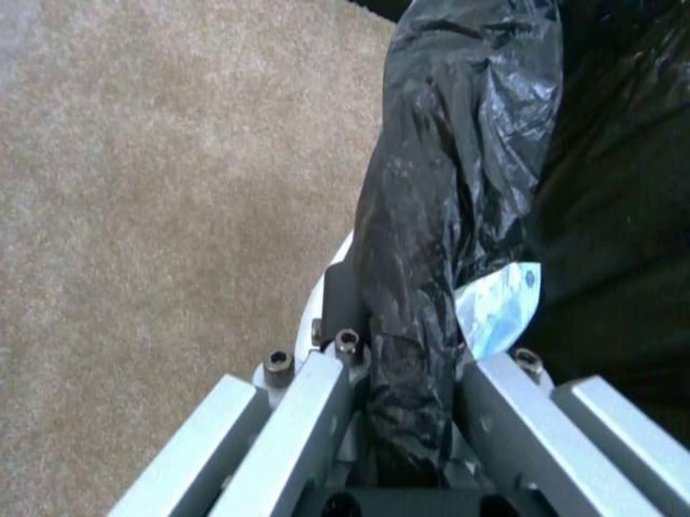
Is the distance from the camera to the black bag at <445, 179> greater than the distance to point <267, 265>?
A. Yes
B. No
B. No
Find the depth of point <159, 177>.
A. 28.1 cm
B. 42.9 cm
B. 42.9 cm
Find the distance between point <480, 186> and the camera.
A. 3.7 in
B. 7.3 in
A. 3.7 in
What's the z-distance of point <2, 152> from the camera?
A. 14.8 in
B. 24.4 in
A. 14.8 in
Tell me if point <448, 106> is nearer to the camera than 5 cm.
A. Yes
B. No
B. No
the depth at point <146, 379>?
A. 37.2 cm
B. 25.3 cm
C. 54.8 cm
A. 37.2 cm
